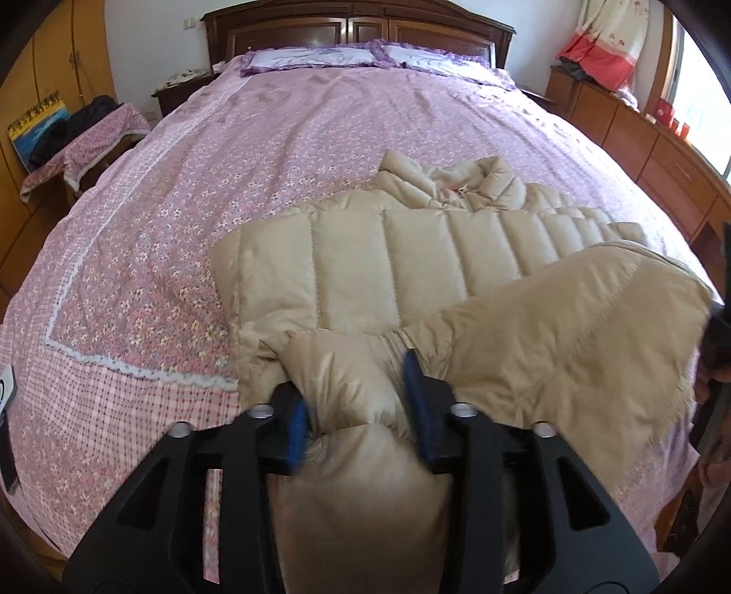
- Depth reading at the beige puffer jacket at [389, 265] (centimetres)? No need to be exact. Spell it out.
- Seventeen centimetres.
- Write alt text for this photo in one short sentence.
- A black gripper handles a puffy garment laid out on a bed in a bedroom.
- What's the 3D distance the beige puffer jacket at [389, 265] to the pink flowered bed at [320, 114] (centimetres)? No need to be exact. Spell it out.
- Forty-seven centimetres.
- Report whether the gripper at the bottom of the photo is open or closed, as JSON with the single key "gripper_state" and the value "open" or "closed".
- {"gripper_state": "open"}
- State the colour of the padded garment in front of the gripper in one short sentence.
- The padded garment is beige.
